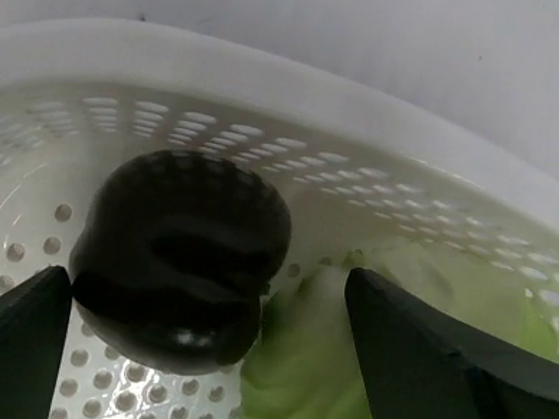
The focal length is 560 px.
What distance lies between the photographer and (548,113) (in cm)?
23.3

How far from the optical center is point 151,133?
16.5 centimetres

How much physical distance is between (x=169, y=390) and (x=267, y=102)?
0.13m

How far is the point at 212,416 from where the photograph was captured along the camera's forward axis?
210mm

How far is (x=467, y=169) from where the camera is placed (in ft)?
0.42

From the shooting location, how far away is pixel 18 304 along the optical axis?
11.0cm

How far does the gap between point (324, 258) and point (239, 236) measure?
7.4 centimetres

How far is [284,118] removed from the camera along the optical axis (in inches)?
4.55

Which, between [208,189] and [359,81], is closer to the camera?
[208,189]

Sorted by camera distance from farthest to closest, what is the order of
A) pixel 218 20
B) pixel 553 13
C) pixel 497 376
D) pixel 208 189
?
pixel 553 13 → pixel 218 20 → pixel 208 189 → pixel 497 376

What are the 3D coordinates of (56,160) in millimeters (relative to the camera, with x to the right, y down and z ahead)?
(-73, -16, 177)

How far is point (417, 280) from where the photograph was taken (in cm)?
15.3

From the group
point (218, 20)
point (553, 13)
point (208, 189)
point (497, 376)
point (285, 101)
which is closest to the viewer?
point (497, 376)

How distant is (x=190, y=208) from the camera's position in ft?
0.46

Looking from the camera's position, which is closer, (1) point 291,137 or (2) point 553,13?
(1) point 291,137

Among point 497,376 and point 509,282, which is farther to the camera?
point 509,282

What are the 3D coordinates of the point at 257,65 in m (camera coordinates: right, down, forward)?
(-0.005, -0.028, 0.111)

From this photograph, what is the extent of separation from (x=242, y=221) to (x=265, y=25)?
0.282 feet

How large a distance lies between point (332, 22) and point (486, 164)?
9.7 centimetres

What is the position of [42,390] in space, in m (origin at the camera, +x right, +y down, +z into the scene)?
(-0.053, 0.040, 0.119)

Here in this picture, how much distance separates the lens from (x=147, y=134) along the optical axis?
0.17 meters

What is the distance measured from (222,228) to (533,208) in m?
0.07

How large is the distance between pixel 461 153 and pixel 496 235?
42 mm
